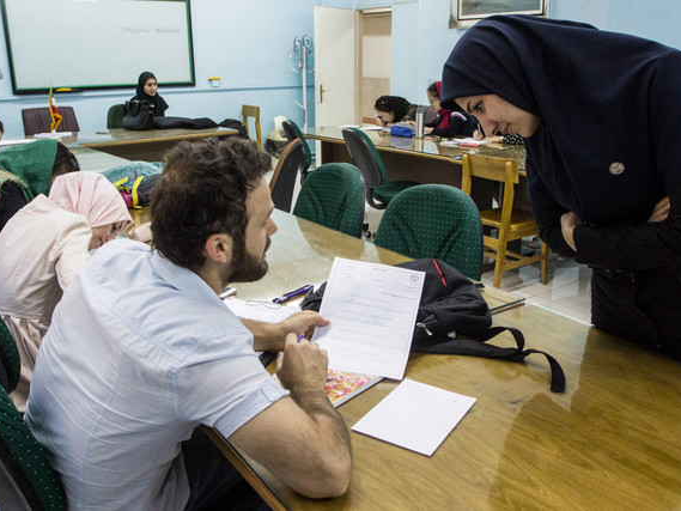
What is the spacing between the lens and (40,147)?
2112mm

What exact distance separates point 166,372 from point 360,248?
49.7 inches

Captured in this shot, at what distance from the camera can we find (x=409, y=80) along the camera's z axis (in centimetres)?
691

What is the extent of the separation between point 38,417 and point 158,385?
322 millimetres

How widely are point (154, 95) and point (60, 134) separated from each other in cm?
157

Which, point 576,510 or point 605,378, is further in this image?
point 605,378

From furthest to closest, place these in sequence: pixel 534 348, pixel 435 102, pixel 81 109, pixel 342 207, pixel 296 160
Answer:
1. pixel 81 109
2. pixel 435 102
3. pixel 296 160
4. pixel 342 207
5. pixel 534 348

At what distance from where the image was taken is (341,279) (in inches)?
54.3

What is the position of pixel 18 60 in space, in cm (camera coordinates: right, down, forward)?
(-345, -209, 617)

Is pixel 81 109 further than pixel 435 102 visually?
Yes

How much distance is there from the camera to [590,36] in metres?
1.10

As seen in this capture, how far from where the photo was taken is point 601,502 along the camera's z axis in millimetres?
823

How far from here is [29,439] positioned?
0.88m

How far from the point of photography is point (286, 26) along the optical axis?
8148 mm

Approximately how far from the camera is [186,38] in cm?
727

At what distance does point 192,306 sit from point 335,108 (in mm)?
7524

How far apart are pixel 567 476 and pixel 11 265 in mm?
1579

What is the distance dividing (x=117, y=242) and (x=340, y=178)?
1522mm

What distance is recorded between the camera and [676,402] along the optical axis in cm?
104

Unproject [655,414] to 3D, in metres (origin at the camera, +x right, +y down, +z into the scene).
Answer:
(0.56, 0.29, 1.01)

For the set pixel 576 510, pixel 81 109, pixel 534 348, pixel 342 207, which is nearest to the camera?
pixel 576 510

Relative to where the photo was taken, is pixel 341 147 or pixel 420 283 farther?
pixel 341 147

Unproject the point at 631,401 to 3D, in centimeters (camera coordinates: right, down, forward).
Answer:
(54, 27, 105)
